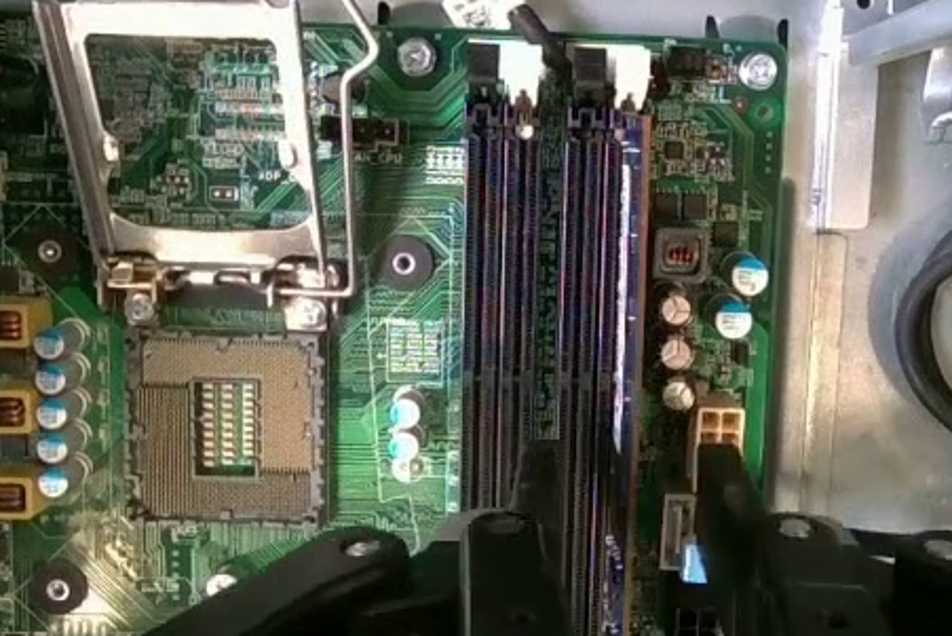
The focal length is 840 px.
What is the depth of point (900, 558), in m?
0.109
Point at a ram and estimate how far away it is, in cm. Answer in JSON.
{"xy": [625, 277], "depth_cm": 17.3}
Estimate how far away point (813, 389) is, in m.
0.199
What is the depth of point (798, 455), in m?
0.199
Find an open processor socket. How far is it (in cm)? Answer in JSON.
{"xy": [235, 415], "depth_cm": 17.9}
